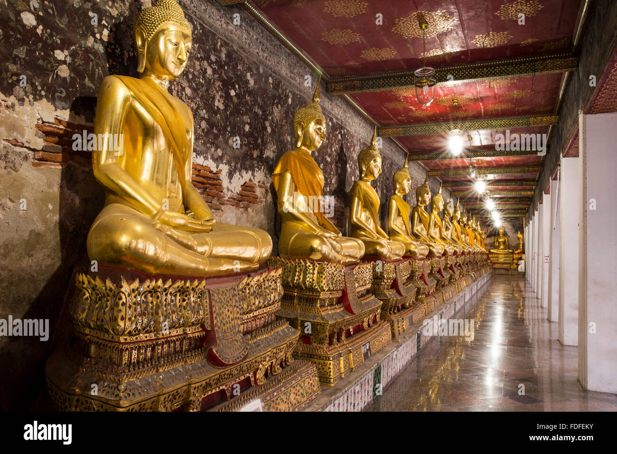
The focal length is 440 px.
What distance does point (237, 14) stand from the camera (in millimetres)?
3877

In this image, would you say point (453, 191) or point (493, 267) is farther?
point (493, 267)

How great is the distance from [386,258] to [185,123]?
9.36ft

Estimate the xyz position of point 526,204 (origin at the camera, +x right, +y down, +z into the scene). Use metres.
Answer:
(9.66, -0.98, 19.66)

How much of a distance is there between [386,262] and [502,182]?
35.8 feet

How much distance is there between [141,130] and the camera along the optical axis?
251 centimetres

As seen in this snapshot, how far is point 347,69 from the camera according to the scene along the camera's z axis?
5324mm

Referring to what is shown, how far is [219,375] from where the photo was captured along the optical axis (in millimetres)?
1952

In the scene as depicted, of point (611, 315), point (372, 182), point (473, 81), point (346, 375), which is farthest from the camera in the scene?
point (372, 182)

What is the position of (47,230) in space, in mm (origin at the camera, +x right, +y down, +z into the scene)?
(-1359, 19, 2303)

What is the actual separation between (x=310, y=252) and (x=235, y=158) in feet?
3.64

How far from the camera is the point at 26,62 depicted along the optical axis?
2.20 metres

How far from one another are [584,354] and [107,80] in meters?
4.09

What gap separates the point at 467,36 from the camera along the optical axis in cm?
438

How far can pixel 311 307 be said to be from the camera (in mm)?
3076

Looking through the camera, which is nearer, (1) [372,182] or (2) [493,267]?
(1) [372,182]

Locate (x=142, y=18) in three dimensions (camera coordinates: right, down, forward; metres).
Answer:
(-0.97, -1.21, 2.57)

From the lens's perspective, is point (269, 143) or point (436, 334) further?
point (436, 334)

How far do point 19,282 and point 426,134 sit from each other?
6769 millimetres

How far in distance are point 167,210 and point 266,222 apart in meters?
2.10

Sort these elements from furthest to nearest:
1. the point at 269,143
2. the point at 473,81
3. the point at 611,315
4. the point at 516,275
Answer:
the point at 516,275 > the point at 473,81 > the point at 269,143 > the point at 611,315

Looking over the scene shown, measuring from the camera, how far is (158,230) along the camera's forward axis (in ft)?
6.91
